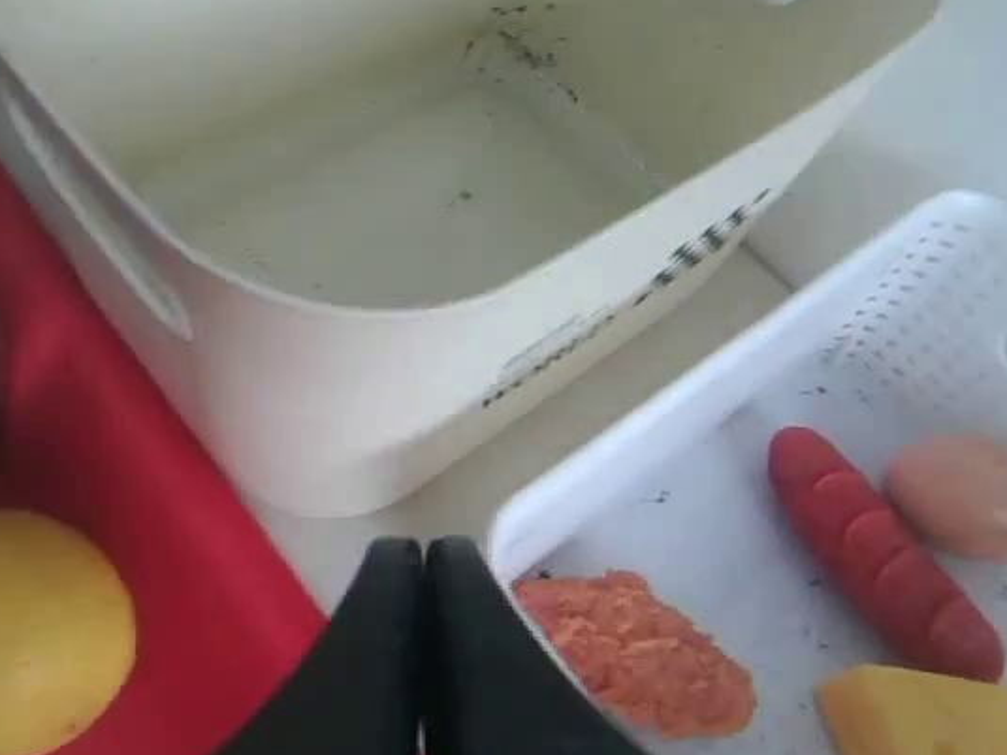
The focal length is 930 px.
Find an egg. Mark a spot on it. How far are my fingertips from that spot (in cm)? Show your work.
Where the fingertips would meet: pixel (429, 607), depth ≈ 12.0 cm
Egg: pixel (959, 486), depth ≈ 31.5 cm
Ahead = object depth - fingertip depth = 31.5 - 12.0 = 19.5 cm
Right of the fingertips ≈ 18.0 cm
Down from the fingertips ≈ 1.3 cm
Straight-line distance = √(ahead² + right² + down²) = √(19.5² + 18.0² + 1.3²) = 26.6 cm
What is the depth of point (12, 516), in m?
0.243
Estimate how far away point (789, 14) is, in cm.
31.2
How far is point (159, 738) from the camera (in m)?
0.252
